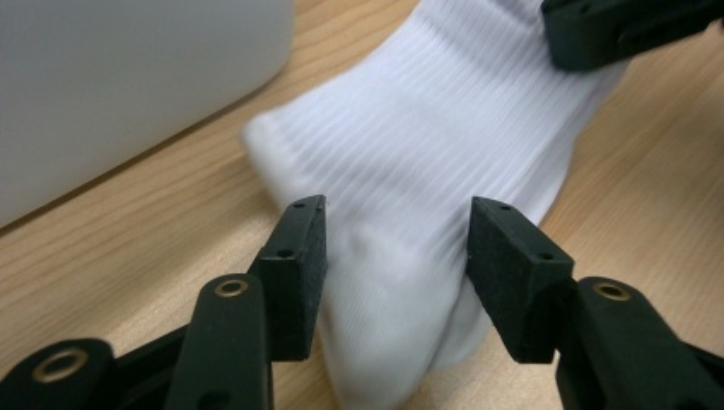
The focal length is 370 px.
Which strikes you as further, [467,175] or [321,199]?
[467,175]

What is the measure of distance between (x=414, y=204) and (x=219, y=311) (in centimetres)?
9.6

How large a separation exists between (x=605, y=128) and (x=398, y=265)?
201 mm

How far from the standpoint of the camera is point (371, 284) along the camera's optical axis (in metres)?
0.120

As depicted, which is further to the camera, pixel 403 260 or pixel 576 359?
pixel 403 260

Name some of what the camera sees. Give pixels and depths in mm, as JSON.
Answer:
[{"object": "sock", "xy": [427, 146], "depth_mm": 166}]

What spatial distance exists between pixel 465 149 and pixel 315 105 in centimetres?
7.3

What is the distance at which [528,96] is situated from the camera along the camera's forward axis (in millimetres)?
179

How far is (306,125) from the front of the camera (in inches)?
6.59

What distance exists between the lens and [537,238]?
8.3 centimetres

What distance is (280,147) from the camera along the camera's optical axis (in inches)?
6.36

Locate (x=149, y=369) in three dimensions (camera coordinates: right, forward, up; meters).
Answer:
(-0.037, 0.064, -0.029)

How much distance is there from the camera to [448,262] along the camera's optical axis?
0.127m

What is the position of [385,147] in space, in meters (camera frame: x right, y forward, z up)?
(0.010, 0.163, 0.025)

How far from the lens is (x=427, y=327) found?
0.126 meters

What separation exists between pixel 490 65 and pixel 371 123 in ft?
0.234

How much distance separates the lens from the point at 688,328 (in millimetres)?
181

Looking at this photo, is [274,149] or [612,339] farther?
[274,149]
